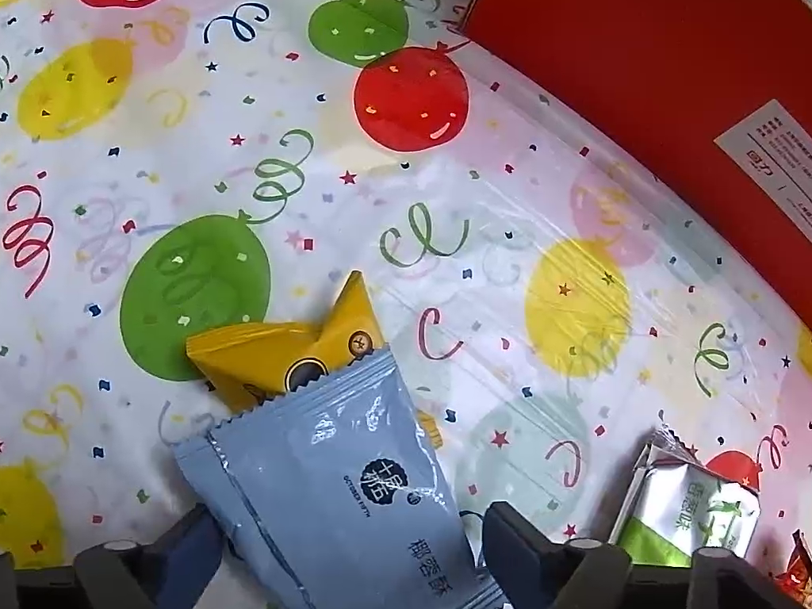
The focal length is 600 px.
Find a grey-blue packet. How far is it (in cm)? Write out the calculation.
Position in the image: (352, 479)
Edge pixels: (253, 575), (448, 484)
Size in pixels = √((448 − 253)² + (575 − 484)²) = 215 px
Real size ≈ 5.3 cm
Distance from the camera = focal length × real size / size in pixels = 600 × 5.3 / 215 = 14.8 cm
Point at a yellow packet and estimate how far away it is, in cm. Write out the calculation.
Position in the image: (281, 352)
Edge pixels: (206, 378), (373, 311)
Size in pixels = √((373 − 206)² + (378 − 311)²) = 180 px
Real size ≈ 4.8 cm
Distance from the camera = focal length × real size / size in pixels = 600 × 4.8 / 180 = 16.0 cm
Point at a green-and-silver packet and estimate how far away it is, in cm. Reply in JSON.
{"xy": [689, 511], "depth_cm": 15.9}
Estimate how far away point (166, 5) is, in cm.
18.7
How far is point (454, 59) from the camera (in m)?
0.200
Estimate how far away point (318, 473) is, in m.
0.139
